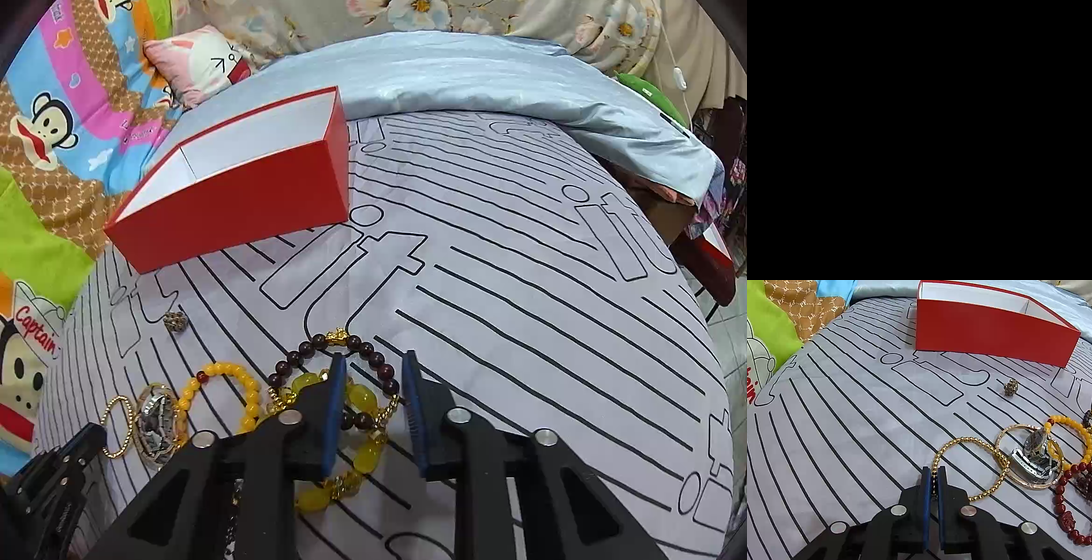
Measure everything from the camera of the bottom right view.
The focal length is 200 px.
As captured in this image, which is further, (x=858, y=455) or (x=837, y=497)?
(x=858, y=455)

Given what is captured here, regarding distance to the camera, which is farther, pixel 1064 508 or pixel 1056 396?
pixel 1056 396

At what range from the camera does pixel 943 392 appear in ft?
0.588

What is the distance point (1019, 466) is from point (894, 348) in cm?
19.0

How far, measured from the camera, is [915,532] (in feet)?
0.206

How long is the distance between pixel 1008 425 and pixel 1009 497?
0.066 metres

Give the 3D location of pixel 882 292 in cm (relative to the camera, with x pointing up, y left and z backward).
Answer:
(29.3, 9.2, -37.8)

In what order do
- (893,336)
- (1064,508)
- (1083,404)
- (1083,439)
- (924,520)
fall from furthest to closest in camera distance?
1. (893,336)
2. (1083,404)
3. (1083,439)
4. (1064,508)
5. (924,520)

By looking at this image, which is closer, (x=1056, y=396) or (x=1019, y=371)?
(x=1056, y=396)

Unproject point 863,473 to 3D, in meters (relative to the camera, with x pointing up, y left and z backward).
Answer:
(-0.036, 0.039, -0.127)

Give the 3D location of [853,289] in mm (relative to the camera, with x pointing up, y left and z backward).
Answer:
(309, 164, -371)

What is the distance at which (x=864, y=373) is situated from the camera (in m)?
0.194

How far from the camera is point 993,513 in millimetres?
109

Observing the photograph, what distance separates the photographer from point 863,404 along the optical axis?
0.546 feet

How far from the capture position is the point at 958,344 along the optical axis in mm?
219

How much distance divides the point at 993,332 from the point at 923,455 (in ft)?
0.545

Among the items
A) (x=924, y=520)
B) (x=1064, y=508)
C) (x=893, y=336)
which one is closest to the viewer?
(x=924, y=520)

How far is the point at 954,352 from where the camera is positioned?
22.9cm

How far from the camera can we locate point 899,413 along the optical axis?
0.530ft

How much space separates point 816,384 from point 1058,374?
299 mm

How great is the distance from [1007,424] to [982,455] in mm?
42

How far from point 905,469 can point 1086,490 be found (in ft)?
0.473

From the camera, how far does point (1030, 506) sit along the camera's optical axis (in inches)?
4.32
